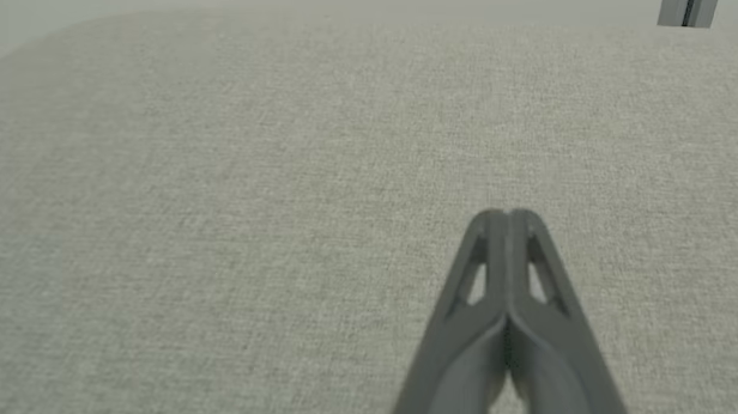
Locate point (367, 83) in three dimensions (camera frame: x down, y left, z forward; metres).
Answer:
(-0.066, 0.000, 0.319)

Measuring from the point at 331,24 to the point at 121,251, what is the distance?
22.6 cm

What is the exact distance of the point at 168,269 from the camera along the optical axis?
0.736 ft

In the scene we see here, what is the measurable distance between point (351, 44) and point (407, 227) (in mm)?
183

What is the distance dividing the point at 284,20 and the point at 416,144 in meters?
0.200

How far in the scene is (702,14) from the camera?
1.991 ft

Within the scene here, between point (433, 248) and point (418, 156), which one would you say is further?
point (418, 156)

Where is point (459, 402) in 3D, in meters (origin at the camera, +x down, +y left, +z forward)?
(0.022, -0.010, 0.068)

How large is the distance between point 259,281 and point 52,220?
0.096 meters

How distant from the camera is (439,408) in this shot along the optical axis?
6.6 cm

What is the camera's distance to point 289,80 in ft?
1.084

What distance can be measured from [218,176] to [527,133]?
133 millimetres

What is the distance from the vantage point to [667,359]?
163 millimetres

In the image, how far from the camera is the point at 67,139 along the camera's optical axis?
0.308 m

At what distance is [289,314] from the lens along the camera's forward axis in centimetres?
20.0

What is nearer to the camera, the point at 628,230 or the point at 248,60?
the point at 628,230

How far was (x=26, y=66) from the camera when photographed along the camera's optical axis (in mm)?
400

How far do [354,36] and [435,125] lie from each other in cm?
13.1

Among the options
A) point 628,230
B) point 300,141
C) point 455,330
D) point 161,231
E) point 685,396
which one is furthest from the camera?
point 300,141

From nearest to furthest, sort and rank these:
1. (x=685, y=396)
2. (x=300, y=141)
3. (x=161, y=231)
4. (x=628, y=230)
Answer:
(x=685, y=396) → (x=628, y=230) → (x=161, y=231) → (x=300, y=141)

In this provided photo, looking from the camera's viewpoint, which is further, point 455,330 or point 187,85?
point 187,85

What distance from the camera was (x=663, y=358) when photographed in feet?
0.537

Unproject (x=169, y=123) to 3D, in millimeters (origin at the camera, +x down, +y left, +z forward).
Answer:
(-40, 90, 305)
